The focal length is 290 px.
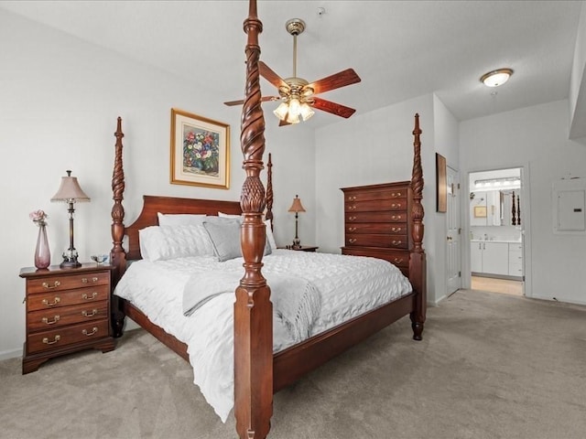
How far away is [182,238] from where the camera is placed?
2941 millimetres

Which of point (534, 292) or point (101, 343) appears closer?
point (101, 343)

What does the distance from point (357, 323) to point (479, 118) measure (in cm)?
464

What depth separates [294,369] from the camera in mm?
1578

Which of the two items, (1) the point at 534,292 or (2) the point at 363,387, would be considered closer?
(2) the point at 363,387

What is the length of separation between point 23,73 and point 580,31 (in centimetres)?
488

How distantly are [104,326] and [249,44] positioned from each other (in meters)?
2.51

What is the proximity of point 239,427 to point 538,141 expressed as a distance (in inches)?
214

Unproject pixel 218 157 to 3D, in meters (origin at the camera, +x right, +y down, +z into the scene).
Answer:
(-0.98, -0.81, 3.87)

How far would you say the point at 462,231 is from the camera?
5125 millimetres

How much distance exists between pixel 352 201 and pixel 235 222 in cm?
194

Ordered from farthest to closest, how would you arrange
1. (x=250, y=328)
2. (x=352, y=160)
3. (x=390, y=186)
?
1. (x=352, y=160)
2. (x=390, y=186)
3. (x=250, y=328)

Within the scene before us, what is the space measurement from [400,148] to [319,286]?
10.6 ft

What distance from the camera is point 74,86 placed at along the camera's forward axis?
279 centimetres

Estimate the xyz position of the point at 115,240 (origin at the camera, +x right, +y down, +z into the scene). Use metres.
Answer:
(-1.74, 0.21, 2.89)

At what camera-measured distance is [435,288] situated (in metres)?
4.02

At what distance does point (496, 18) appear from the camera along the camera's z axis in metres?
2.55

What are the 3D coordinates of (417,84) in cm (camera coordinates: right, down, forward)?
(159, -173, 377)

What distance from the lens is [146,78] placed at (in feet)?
10.7

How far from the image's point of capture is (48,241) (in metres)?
2.63

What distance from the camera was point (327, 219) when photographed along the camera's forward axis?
5297mm

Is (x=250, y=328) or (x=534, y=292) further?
(x=534, y=292)

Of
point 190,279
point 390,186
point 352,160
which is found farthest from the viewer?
point 352,160
